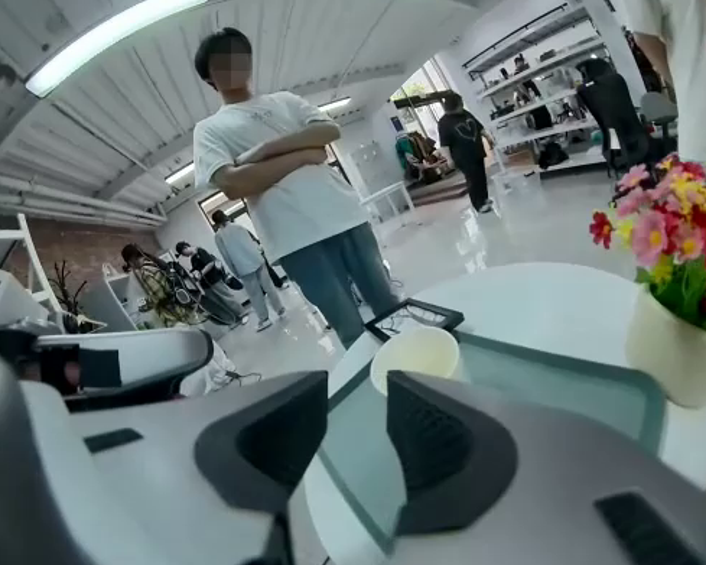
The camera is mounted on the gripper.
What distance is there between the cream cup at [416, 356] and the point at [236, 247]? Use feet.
8 ft
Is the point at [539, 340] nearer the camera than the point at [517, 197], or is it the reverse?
The point at [539, 340]
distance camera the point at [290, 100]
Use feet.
2 ft
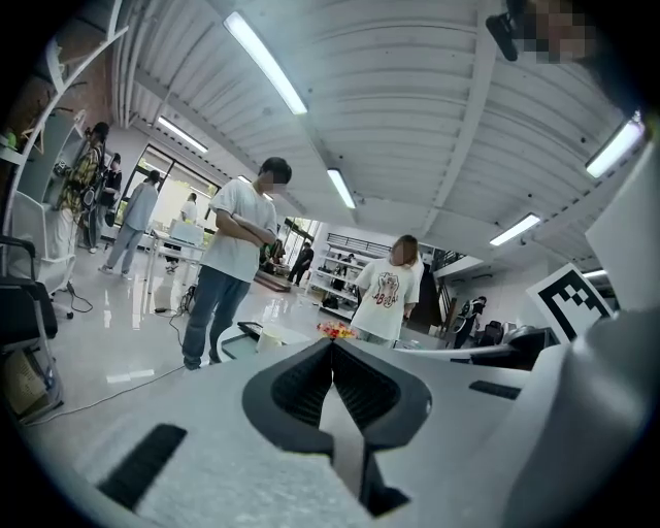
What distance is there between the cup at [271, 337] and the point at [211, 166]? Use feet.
16 ft
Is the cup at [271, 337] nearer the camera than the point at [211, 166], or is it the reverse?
The cup at [271, 337]
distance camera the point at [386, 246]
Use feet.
15 ft
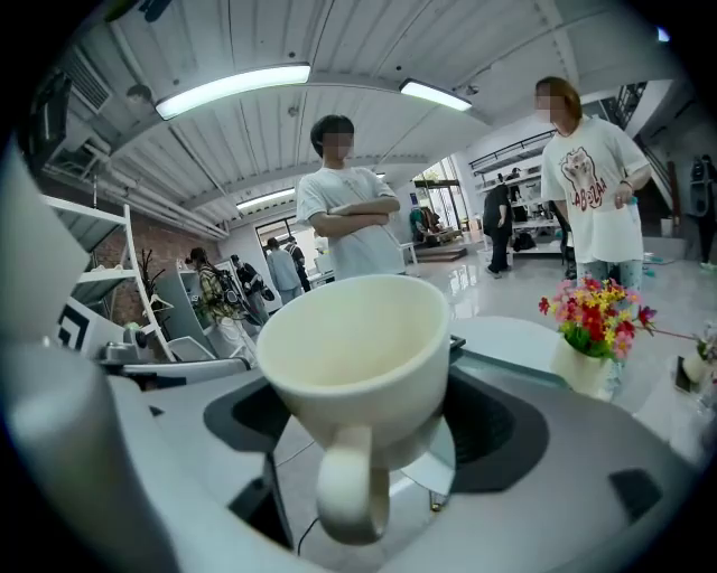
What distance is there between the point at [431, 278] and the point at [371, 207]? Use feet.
9 ft
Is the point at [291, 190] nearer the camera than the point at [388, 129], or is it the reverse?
The point at [388, 129]
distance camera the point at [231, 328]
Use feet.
6 ft
